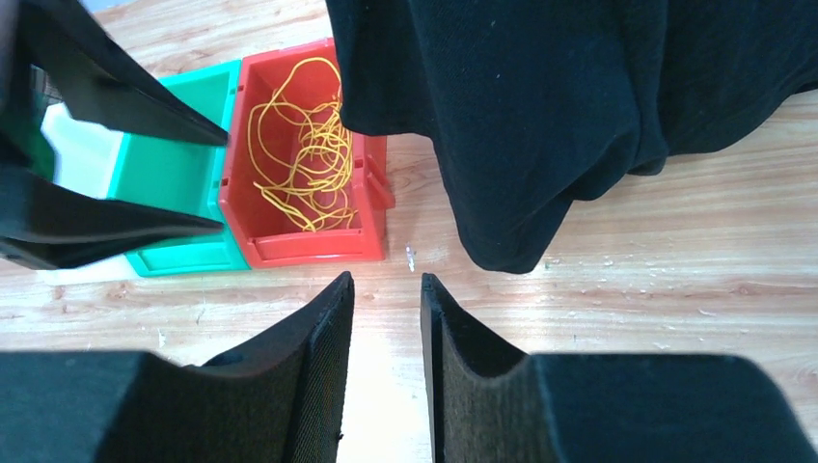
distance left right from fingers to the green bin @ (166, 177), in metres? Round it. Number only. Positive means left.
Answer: +0.23
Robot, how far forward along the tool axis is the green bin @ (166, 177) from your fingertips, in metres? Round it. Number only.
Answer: 0.22
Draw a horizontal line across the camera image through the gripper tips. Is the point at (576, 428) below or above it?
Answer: below
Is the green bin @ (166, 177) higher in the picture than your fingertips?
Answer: yes
